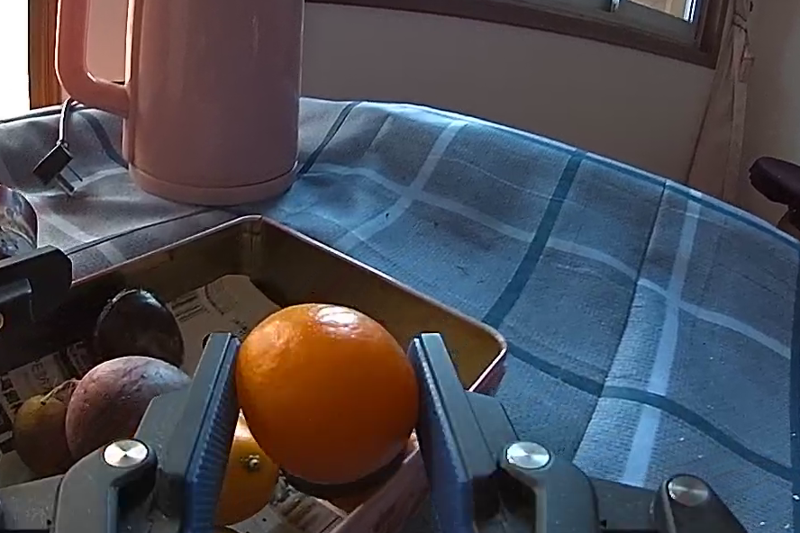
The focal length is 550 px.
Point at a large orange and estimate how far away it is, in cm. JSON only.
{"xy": [326, 387], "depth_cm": 9.5}
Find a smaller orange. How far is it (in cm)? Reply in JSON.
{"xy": [251, 476], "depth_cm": 12.8}
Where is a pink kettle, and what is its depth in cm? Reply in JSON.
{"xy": [206, 103], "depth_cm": 37.5}
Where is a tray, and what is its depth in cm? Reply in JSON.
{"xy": [286, 266], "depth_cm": 27.9}
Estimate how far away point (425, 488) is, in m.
0.17
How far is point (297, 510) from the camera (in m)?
0.17
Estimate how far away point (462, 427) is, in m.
0.08
